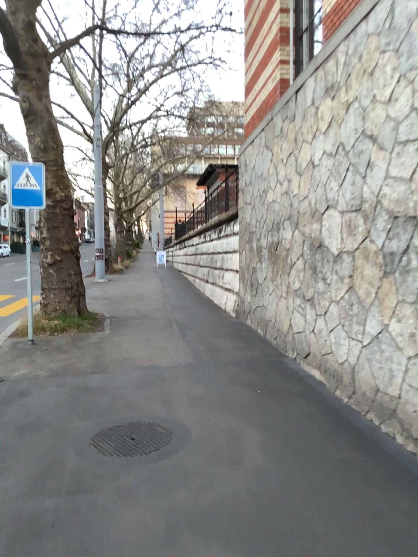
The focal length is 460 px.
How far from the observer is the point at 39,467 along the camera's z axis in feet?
10.9

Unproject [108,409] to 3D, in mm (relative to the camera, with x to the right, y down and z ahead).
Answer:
(-952, 1312, 4414)

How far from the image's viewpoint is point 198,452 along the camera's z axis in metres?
3.48

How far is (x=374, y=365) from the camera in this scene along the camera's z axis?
157 inches

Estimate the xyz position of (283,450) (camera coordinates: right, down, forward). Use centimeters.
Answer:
(57, 134, 347)

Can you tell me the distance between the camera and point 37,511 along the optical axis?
2771 mm

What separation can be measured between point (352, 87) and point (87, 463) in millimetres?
4000

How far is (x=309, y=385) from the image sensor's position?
16.4 ft

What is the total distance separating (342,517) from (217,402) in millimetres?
2038

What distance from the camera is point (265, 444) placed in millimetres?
3596

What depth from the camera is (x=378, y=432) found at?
369 centimetres

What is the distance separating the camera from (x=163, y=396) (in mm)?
4773

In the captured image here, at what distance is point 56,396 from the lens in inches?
188

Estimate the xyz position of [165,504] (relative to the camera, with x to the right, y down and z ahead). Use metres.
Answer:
(-0.26, 1.42, 2.80)

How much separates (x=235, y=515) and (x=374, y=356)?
1975 mm

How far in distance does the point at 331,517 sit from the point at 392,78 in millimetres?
3168
